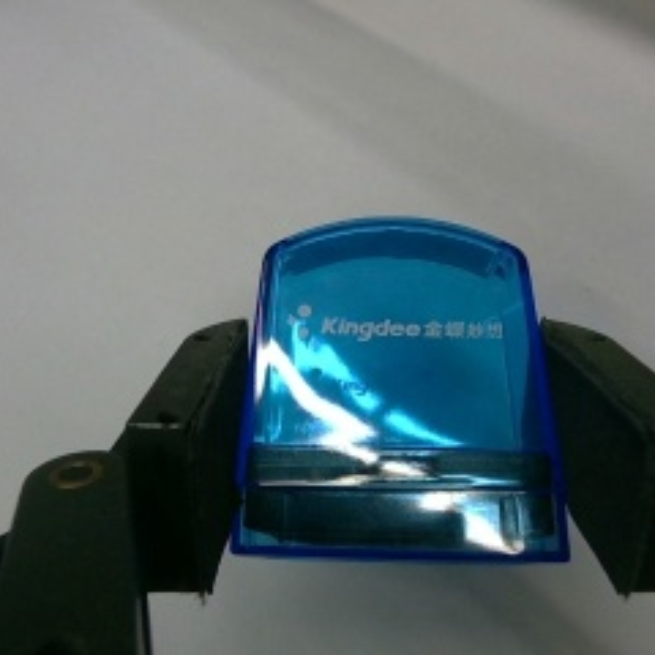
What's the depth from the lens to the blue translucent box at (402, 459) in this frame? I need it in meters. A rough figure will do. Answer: The blue translucent box at (402, 459) sits about 0.08m away.
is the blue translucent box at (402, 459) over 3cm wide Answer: Yes
